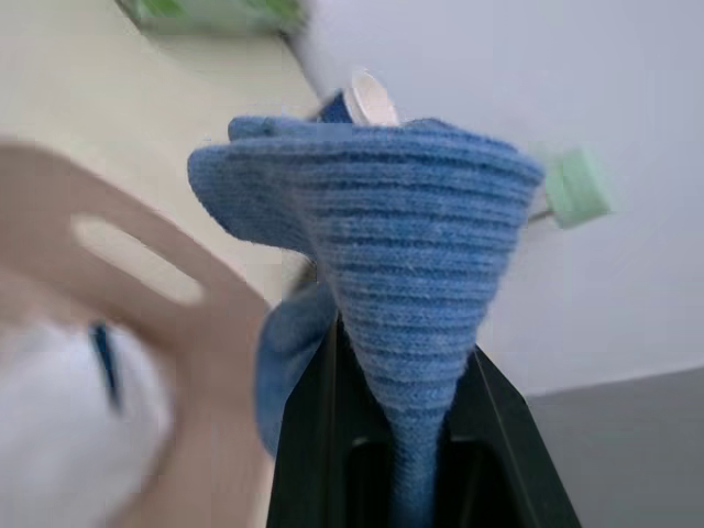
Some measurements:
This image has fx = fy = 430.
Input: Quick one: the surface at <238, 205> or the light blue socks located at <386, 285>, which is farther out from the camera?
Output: the surface at <238, 205>
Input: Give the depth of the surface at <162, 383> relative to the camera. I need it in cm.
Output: roughly 22.6 cm
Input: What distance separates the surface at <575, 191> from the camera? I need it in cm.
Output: roughly 39.4 cm
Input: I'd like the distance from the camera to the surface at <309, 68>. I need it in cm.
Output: roughly 55.8 cm
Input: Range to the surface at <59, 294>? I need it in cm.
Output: roughly 20.5 cm
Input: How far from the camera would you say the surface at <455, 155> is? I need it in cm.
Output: roughly 5.3 cm
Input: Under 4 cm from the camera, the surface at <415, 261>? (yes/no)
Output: no
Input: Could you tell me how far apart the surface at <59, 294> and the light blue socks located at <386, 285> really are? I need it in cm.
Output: roughly 20.9 cm
